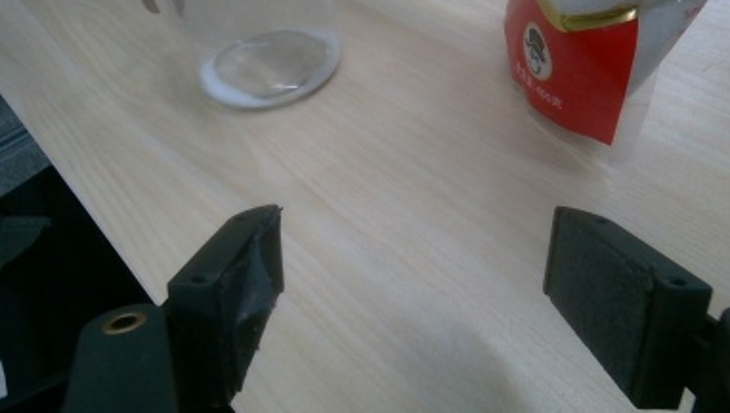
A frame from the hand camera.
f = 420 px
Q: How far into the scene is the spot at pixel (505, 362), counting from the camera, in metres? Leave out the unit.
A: 0.127
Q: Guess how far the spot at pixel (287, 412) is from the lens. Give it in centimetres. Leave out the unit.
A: 12.7
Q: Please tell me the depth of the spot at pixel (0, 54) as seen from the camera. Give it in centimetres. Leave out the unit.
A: 26.7
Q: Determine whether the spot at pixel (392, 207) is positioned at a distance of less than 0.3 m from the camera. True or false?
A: true
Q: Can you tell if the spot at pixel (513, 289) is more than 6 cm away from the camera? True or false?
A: true
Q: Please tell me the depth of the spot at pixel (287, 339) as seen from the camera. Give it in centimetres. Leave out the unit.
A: 14.0
